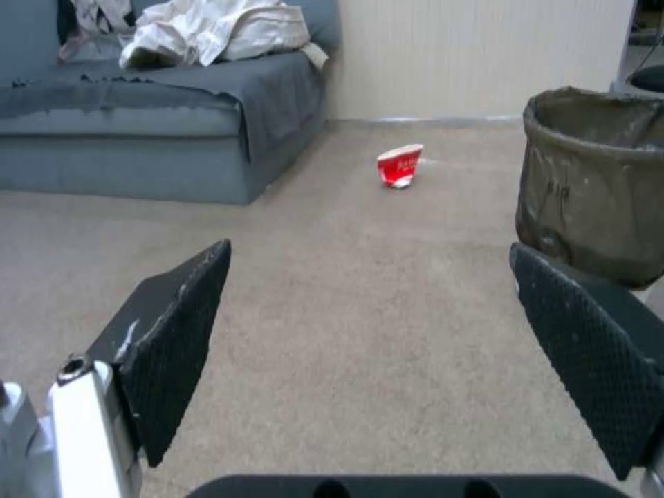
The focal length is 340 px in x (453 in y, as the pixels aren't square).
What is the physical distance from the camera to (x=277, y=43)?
1.180 m

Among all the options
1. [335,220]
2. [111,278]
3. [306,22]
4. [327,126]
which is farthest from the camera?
[327,126]

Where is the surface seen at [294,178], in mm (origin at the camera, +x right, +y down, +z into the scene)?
(-126, -187, 1156)

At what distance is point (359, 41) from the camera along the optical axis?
1.495m

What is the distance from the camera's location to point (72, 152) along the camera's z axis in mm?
1147

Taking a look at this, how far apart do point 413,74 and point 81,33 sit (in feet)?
5.027

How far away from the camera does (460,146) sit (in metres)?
1.270

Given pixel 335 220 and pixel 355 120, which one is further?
pixel 355 120

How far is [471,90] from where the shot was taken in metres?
1.461

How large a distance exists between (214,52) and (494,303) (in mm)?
1025

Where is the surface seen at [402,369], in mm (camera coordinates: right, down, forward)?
(108, 132, 514)

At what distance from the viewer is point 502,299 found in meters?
0.626

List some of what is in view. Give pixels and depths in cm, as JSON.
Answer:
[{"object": "trash can", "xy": [595, 180], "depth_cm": 45.8}]

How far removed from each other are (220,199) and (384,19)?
36.78 inches

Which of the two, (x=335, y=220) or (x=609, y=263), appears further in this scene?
(x=335, y=220)

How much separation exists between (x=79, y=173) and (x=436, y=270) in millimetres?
1212

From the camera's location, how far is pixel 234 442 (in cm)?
44.0

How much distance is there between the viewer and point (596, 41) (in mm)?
1301
